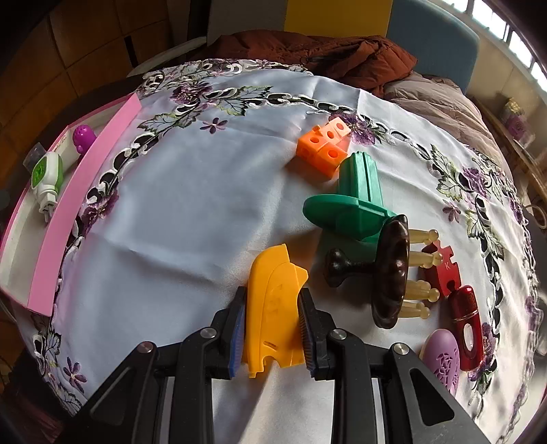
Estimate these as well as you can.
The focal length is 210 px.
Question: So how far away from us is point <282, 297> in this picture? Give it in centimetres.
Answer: 9.9 cm from the camera.

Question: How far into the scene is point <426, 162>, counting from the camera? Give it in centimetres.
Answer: That's 18.5 cm.

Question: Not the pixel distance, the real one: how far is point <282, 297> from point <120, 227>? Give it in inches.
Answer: Best guess: 5.2 in.

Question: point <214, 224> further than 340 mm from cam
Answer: No.

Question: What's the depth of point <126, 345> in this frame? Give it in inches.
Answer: 3.9 in.

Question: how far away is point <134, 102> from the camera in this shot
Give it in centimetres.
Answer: 19.6 cm from the camera.

